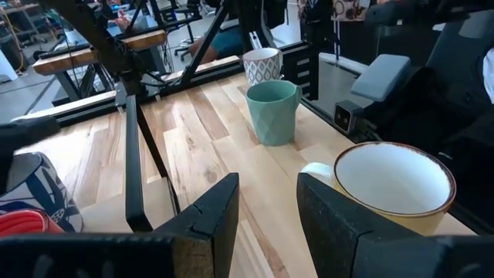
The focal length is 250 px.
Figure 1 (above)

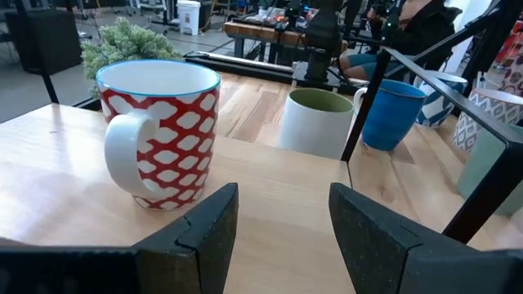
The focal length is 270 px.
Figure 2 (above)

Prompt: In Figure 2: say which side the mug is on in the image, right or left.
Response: left

